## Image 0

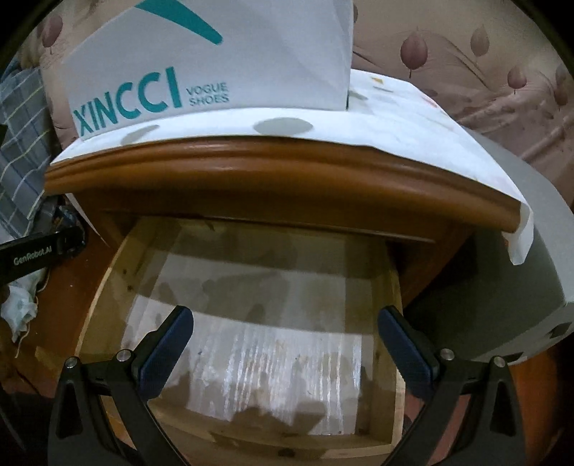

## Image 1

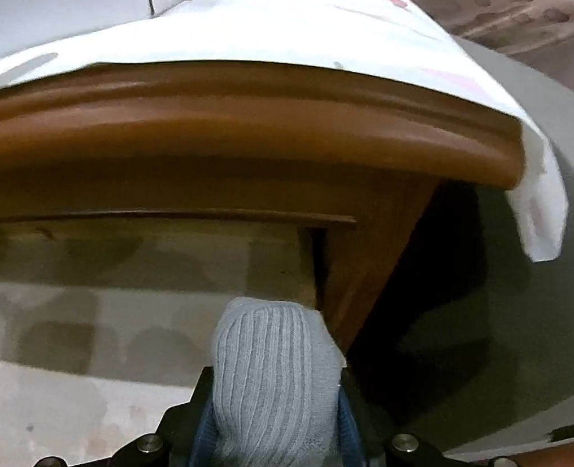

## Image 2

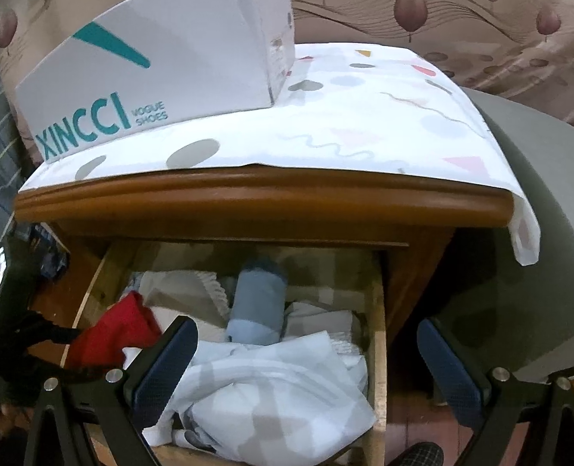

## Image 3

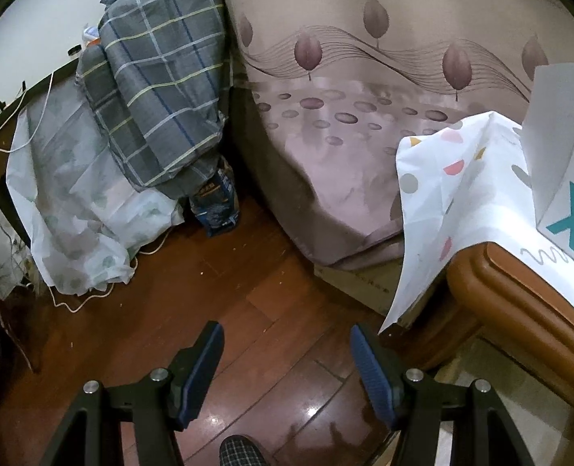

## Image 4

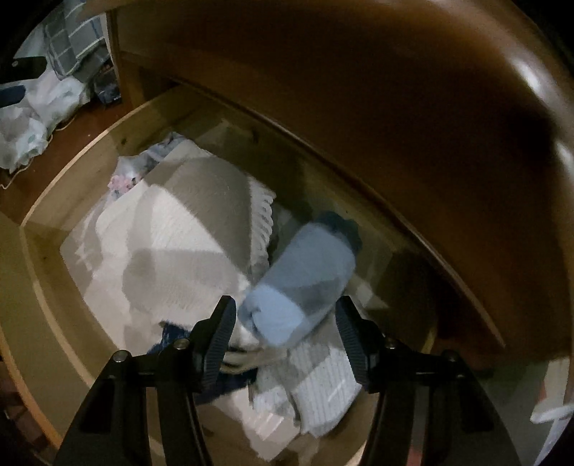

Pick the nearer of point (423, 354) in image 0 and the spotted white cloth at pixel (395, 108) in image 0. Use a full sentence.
Between point (423, 354) in image 0 and the spotted white cloth at pixel (395, 108) in image 0, the one more in the foreground is point (423, 354) in image 0.
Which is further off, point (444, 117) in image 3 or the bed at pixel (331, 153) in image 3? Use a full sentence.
Comparing how far point (444, 117) in image 3 and the bed at pixel (331, 153) in image 3 are from the camera, the farther is the bed at pixel (331, 153) in image 3.
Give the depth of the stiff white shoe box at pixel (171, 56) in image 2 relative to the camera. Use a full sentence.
Along the camera's viewing axis, the stiff white shoe box at pixel (171, 56) in image 2 is 142 millimeters out.
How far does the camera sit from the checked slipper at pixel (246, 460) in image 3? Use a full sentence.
Measured from the camera, the checked slipper at pixel (246, 460) in image 3 is 307 millimeters away.
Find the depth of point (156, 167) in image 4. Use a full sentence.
The depth of point (156, 167) in image 4 is 168 millimeters.
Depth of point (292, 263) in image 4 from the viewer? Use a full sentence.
The photo places point (292, 263) in image 4 at a depth of 141 millimeters.
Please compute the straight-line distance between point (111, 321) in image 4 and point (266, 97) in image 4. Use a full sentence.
The 3D distance between point (111, 321) in image 4 and point (266, 97) in image 4 comes to 223 millimeters.
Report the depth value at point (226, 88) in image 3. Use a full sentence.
The camera is separated from point (226, 88) in image 3 by 734 millimeters.
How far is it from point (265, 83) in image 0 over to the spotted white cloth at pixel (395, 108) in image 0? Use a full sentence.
As the crow flies, point (265, 83) in image 0 to the spotted white cloth at pixel (395, 108) in image 0 is 122 millimeters.
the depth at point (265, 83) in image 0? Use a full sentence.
Relative to the camera, point (265, 83) in image 0 sits at a depth of 119 millimeters.
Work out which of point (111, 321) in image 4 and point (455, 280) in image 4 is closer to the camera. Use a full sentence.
Weighing point (111, 321) in image 4 against point (455, 280) in image 4 for camera distance, the nearer is point (455, 280) in image 4.
